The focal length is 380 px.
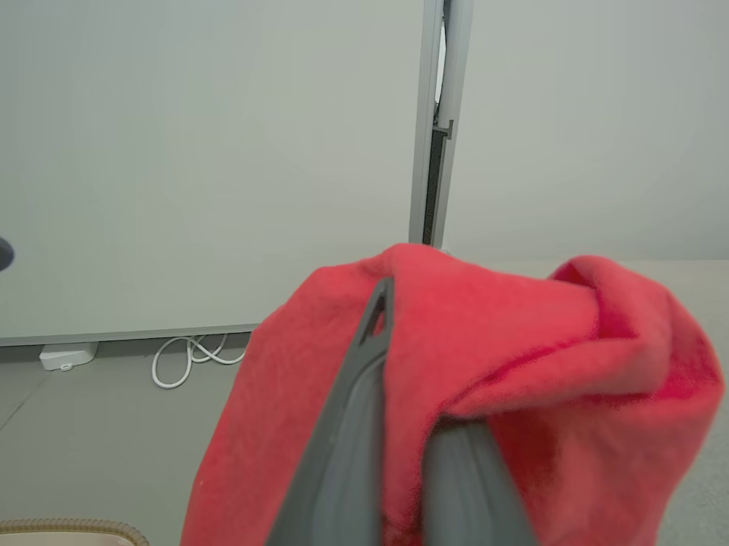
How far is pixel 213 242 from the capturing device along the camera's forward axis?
0.726m

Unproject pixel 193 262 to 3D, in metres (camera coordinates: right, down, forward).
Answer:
(-0.324, -0.021, 0.742)

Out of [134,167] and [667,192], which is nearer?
[134,167]

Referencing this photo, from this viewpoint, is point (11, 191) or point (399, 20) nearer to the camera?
point (399, 20)

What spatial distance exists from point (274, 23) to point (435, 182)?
0.366m

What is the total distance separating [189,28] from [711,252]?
119.0cm

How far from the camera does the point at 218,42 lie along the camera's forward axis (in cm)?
56.7

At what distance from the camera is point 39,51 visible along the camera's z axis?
21.93 inches

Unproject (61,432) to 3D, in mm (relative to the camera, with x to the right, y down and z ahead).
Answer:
(-531, 281, 689)

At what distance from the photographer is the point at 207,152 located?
25.39 inches

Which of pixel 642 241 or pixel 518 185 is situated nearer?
pixel 518 185

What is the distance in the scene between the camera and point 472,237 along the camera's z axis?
2.517 ft

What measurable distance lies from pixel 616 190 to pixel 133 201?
0.929 meters

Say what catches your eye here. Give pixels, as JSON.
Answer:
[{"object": "clothing", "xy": [530, 342]}]

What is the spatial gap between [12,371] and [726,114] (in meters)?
1.563

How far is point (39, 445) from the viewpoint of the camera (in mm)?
664

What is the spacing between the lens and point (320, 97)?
61.4 centimetres

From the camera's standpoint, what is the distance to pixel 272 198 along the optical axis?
0.693 m
